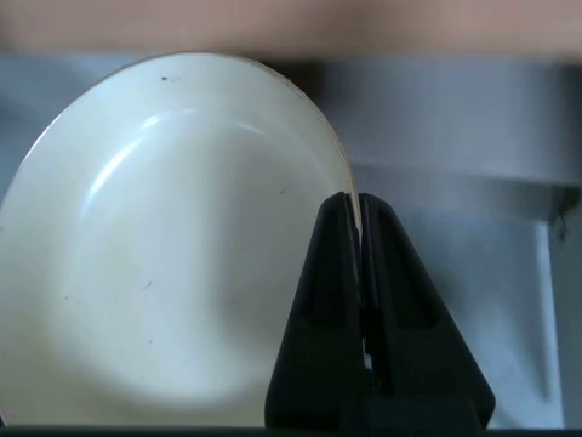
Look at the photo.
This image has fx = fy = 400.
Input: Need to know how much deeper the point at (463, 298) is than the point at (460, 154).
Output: 12.5 inches.
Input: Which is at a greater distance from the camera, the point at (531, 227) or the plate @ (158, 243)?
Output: The point at (531, 227).
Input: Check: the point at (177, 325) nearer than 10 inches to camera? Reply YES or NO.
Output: YES.
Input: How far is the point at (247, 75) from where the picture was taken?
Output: 6.1 inches.
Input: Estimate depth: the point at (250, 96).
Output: 6.4 inches.
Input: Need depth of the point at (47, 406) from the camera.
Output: 6.3 inches.
